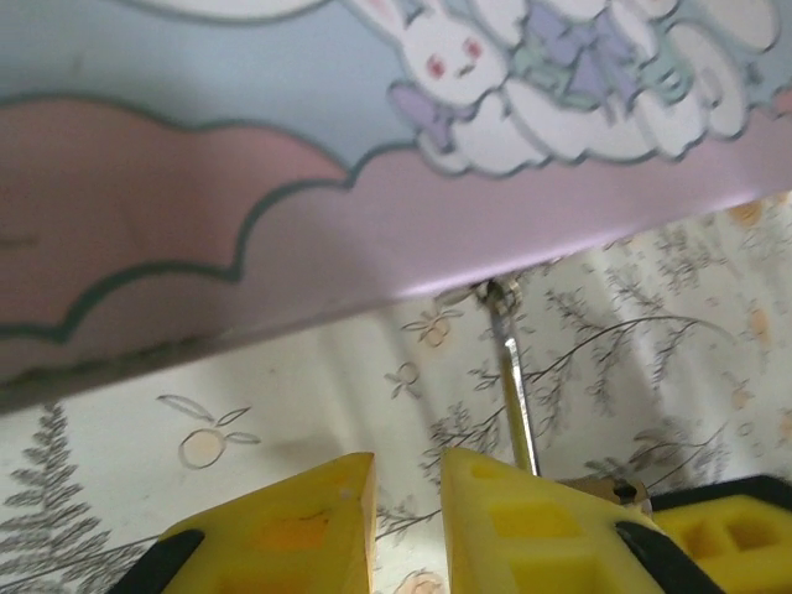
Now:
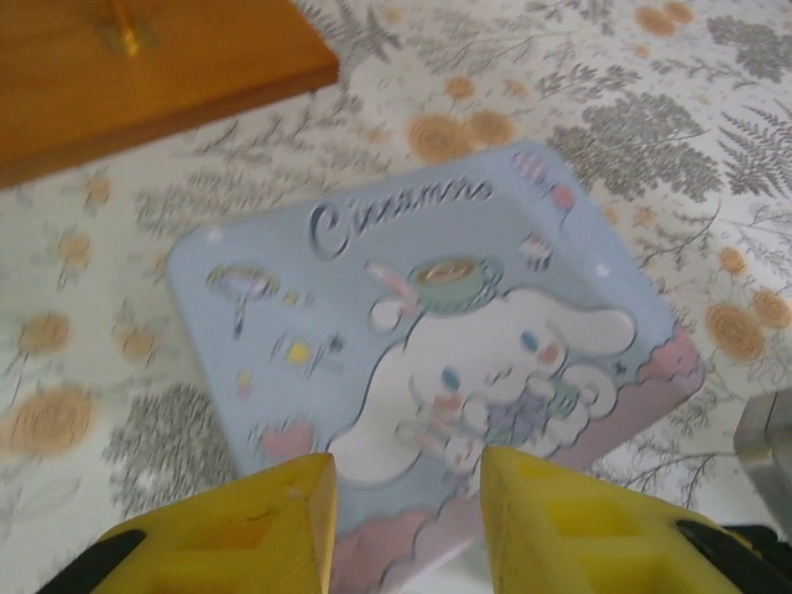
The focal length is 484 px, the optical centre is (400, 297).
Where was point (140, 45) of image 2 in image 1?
out of view
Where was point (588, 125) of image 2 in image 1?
out of view
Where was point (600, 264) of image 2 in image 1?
out of view
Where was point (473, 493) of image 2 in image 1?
[465, 163]
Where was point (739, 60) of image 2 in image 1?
out of view
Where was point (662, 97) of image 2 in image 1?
out of view
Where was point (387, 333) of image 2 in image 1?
out of view
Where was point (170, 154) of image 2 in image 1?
out of view
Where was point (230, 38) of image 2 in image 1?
out of view
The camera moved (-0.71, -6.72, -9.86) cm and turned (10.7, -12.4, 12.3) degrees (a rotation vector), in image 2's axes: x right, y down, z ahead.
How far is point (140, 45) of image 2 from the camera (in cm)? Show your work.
In image 1: out of view, so can't triangulate
Depth by eye ≈ 26.9 cm
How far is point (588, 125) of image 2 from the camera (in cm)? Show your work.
In image 1: out of view, so can't triangulate
Depth by eye ≈ 35.2 cm
